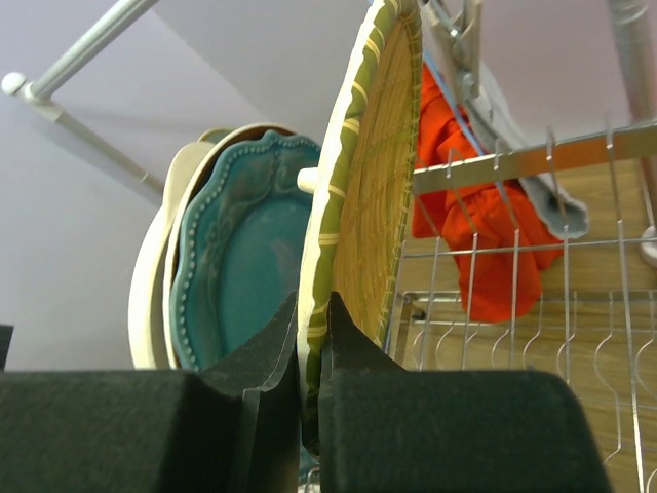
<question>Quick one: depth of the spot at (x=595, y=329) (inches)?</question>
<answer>Its depth is about 20.3 inches.</answer>
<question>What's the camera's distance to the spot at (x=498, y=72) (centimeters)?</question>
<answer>59.3 centimeters, roughly.</answer>
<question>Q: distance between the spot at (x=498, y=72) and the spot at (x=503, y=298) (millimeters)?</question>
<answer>My estimate is 348 millimeters.</answer>
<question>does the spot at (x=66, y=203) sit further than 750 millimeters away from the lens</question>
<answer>no</answer>
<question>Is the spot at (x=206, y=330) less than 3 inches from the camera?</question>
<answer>no</answer>
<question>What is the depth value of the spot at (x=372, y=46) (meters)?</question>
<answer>Around 0.107 meters.</answer>
